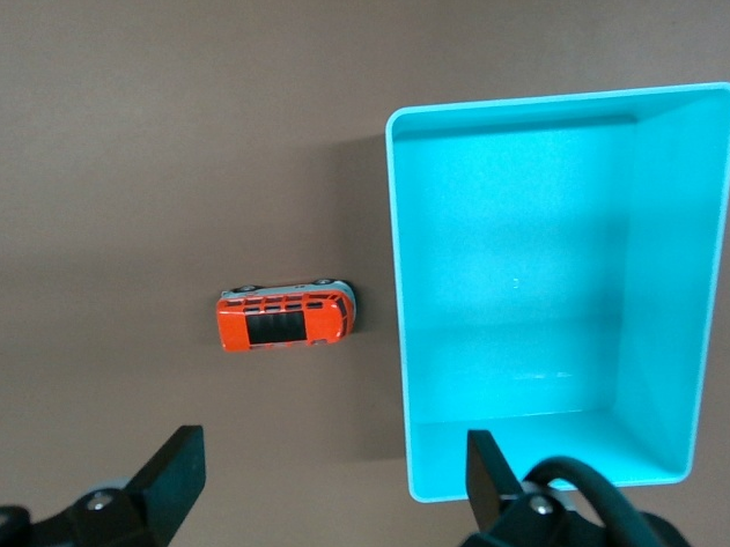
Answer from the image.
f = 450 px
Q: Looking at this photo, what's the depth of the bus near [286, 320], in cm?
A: About 38.8 cm from the camera.
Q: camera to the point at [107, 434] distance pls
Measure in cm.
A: It's roughly 47.9 cm from the lens.
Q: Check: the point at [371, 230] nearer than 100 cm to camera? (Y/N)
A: Y.
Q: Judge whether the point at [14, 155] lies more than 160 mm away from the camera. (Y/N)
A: Y.
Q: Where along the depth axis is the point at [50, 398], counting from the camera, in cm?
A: It's roughly 46.8 cm from the lens.
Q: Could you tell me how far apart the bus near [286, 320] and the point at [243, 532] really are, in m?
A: Looks like 0.297 m.
